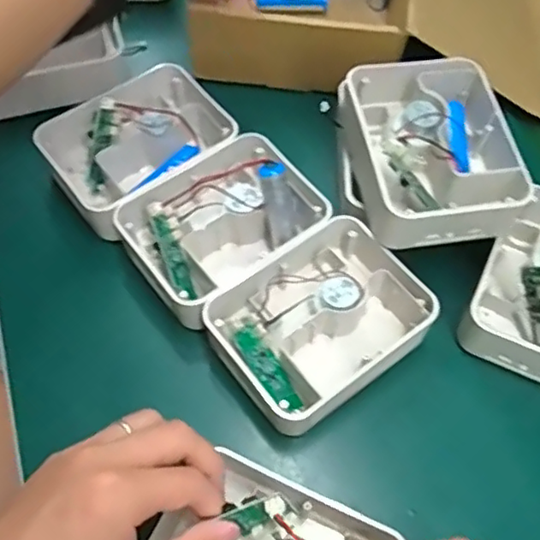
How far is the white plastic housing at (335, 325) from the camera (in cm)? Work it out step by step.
Edge pixels: (237, 382), (398, 259)
Real size: about 13.6 cm
Size in pixels = sqrt((398 - 237)^2 + (382 - 259)^2) = 203 px
Focal length: about 610 px
Depth = focal length * real size / size in pixels = 610 * 13.6 / 203 = 40.9 cm
